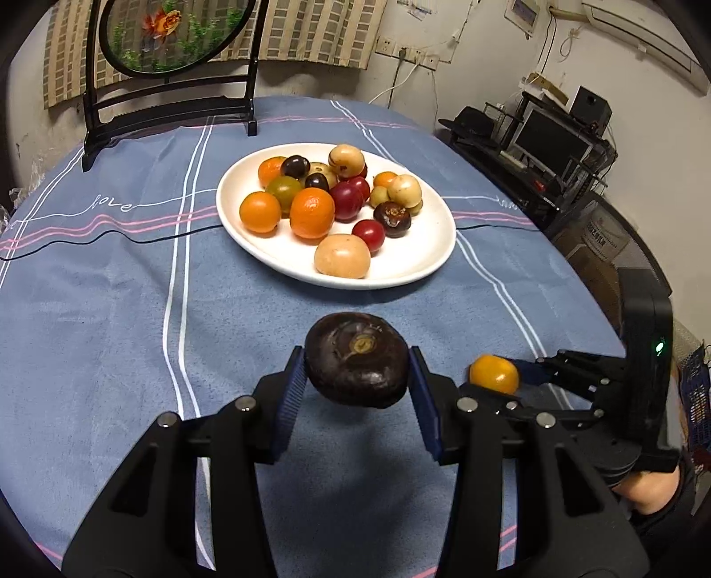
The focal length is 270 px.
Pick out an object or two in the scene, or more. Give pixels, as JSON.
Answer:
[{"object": "white plate", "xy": [427, 262]}, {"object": "blue tablecloth", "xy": [111, 311]}]

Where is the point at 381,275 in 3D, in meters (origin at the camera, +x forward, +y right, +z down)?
(0.246, 0.024, -0.006)

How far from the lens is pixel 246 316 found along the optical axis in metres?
0.193

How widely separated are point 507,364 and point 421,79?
1.376 m

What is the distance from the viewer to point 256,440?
2.52 inches

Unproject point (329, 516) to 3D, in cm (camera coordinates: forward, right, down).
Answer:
(11.3, -1.4, 13.4)

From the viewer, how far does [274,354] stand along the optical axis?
0.177 metres

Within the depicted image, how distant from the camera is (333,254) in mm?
210

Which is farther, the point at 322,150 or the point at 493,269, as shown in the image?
the point at 322,150

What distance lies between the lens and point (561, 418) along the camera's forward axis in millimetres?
105

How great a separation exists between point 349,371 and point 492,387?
129 mm

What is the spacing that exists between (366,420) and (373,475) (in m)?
0.038

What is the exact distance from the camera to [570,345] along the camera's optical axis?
0.243 m

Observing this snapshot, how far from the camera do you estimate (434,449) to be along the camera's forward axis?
67mm

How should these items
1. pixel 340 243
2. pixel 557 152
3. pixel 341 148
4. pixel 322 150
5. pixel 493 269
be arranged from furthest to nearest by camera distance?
pixel 557 152
pixel 322 150
pixel 493 269
pixel 341 148
pixel 340 243

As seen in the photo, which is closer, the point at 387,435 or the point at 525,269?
the point at 387,435

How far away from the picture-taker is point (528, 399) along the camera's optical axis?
0.191m

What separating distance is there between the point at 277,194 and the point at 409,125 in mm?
482
